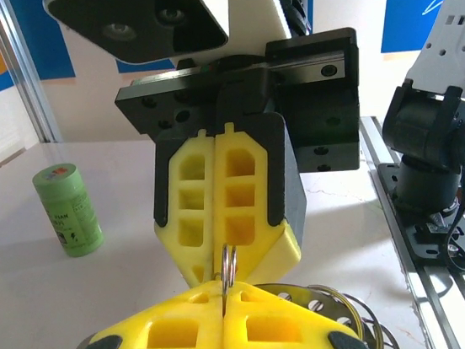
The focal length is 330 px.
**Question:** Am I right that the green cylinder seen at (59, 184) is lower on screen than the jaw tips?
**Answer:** no

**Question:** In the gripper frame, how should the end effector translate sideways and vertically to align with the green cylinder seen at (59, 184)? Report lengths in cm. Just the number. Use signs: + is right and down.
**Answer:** [-17.9, 9.3]

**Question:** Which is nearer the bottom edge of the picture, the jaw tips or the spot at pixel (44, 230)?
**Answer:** the jaw tips

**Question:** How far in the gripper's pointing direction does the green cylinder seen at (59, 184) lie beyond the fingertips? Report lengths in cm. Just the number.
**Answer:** 25.1

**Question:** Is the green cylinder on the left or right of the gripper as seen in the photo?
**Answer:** left

